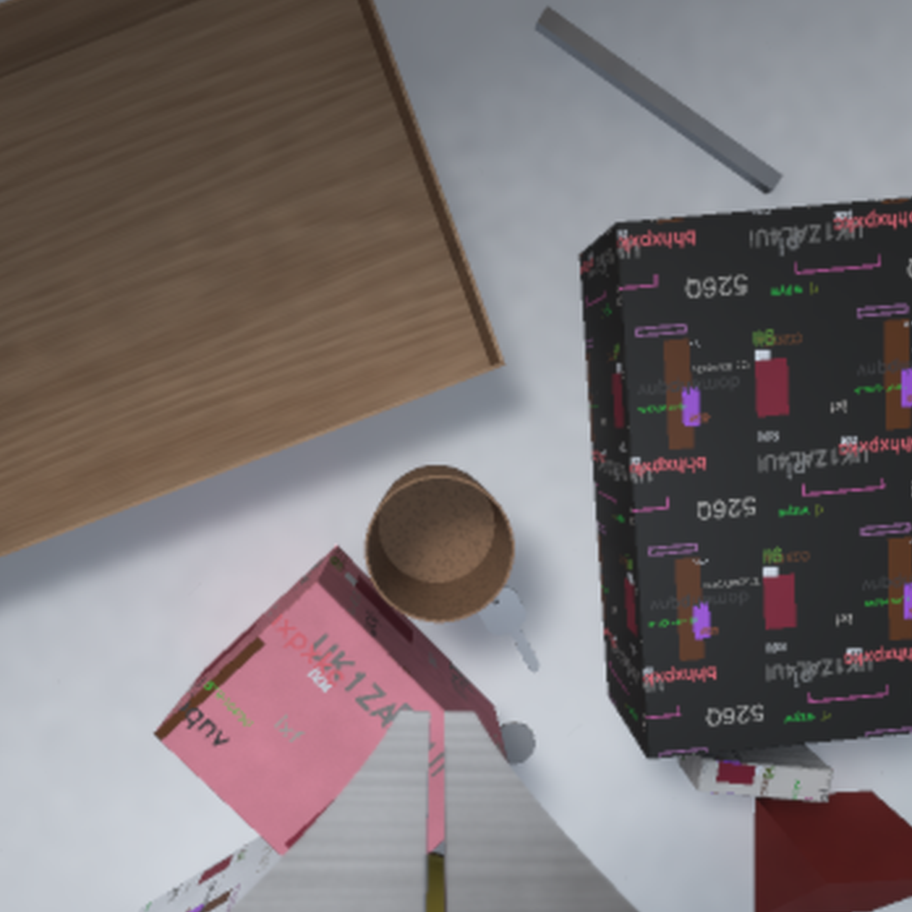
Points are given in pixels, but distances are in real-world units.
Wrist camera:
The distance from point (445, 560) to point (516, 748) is 4.7 in.
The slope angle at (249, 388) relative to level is 0°.
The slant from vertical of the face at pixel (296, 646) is 90°.
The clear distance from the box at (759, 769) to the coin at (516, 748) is 3.3 in.
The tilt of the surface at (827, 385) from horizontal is 0°.
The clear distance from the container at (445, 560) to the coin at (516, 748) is 3.5 in.
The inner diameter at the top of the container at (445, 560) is 2.6 in.
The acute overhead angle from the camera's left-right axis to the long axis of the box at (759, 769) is 6°.
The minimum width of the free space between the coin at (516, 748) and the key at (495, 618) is 1.2 in.
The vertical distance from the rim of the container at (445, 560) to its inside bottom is 2.3 in.
